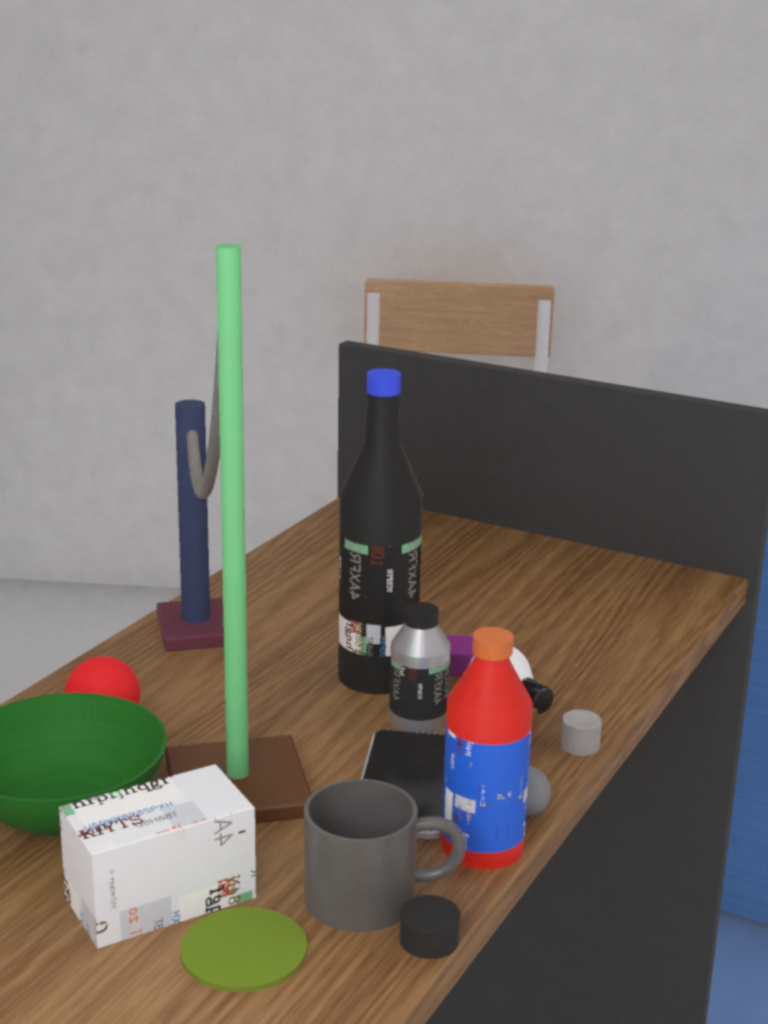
The bowl located at (72,754) lies at roughly 1.26 metres from the camera.
Between the point at (655,135) and the coaster located at (243,949), the one that comes first in depth is the coaster located at (243,949).
Depth comparison of the box located at (157,854) and the point at (341,573): the farther is the point at (341,573).
Relative to the camera, the bottle located at (377,543) sits at a depth of 1.34 metres.
Measured from the camera, the point at (61,698) is 1.26 metres away.
The range from the camera to the point at (386,393) is 1.32 metres.
The depth of the point at (477,637) is 1.10 metres.
The z-distance from the camera to the point at (130,611) is 3.68 metres.
